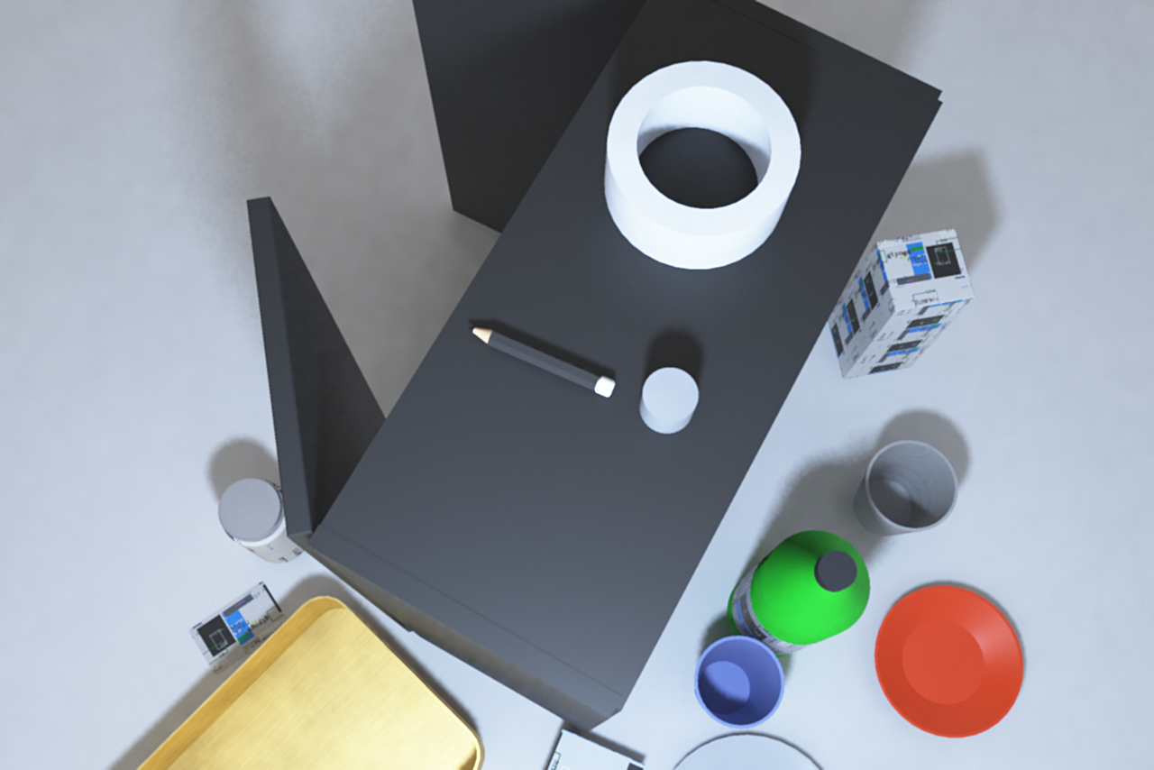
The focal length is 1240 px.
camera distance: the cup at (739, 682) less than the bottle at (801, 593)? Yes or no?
no
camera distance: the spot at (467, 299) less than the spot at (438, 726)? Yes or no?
yes
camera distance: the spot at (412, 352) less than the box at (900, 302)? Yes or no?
no
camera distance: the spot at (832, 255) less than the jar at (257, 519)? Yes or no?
yes
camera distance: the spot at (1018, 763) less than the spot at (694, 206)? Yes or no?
no
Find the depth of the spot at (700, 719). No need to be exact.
48 inches
